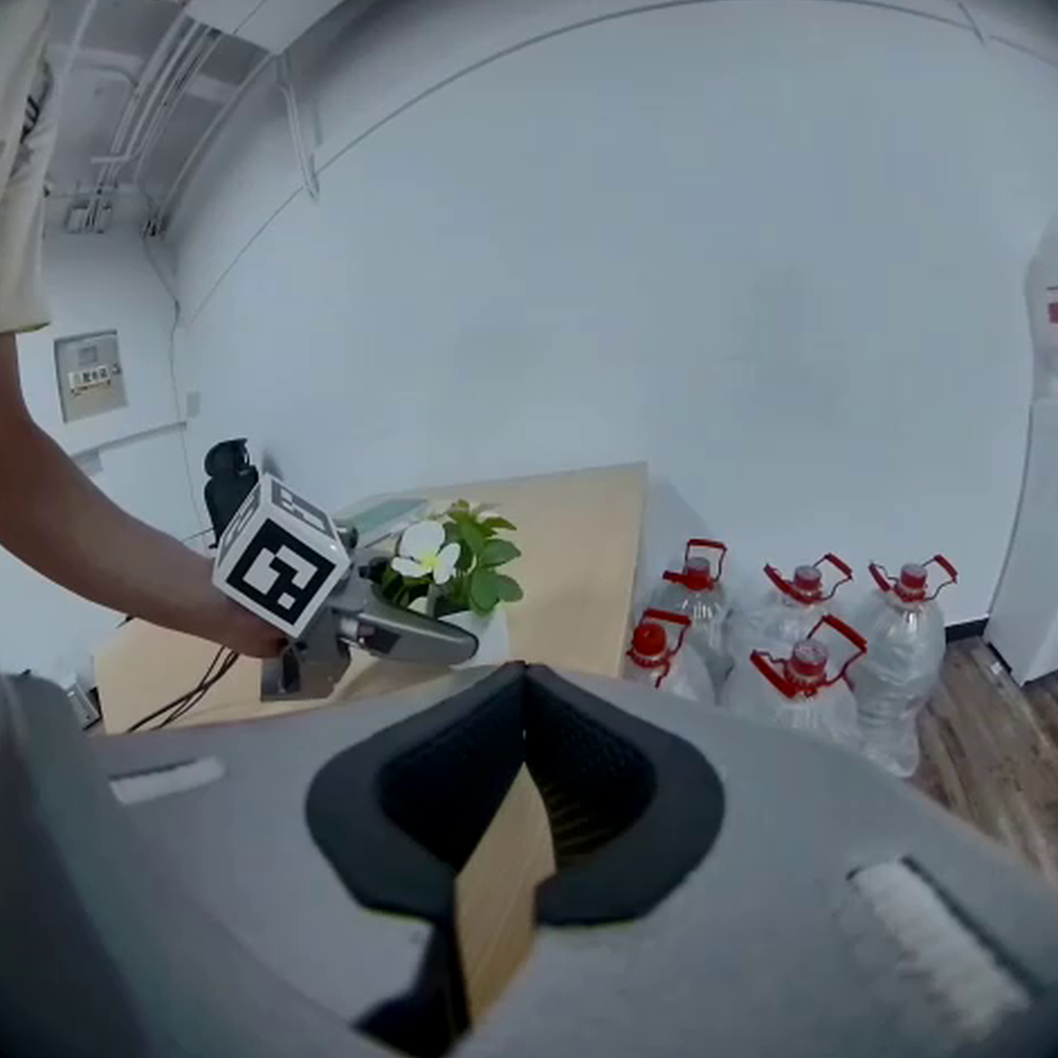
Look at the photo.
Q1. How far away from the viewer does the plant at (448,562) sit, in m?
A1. About 0.245 m

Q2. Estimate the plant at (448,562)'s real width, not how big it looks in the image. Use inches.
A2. About 4.1 in

